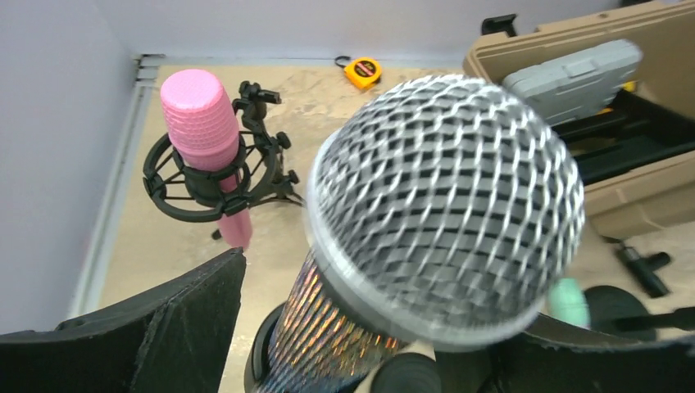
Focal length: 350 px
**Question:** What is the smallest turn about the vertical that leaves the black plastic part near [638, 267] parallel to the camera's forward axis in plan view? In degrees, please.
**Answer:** 29°

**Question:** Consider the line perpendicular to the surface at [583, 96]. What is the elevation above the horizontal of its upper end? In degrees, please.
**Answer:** 9°

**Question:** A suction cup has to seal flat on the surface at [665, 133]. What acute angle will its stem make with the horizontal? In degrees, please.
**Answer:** 16°

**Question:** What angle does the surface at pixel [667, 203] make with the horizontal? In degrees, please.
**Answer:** 88°

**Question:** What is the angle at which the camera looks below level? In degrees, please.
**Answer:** 66°

